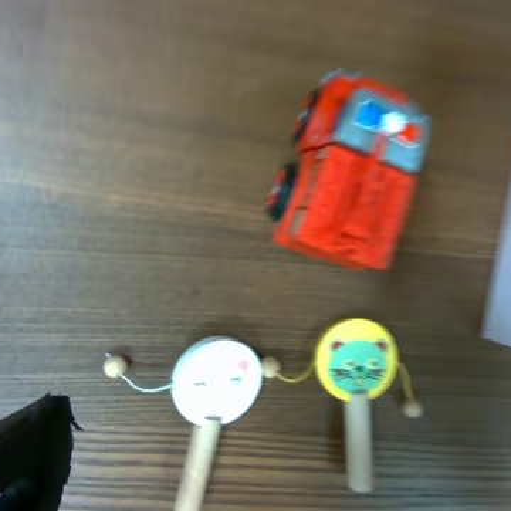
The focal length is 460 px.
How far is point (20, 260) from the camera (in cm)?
23.8
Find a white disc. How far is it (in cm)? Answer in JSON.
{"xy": [217, 375], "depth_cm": 24.7}
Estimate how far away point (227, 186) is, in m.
0.260
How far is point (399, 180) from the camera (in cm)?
21.0
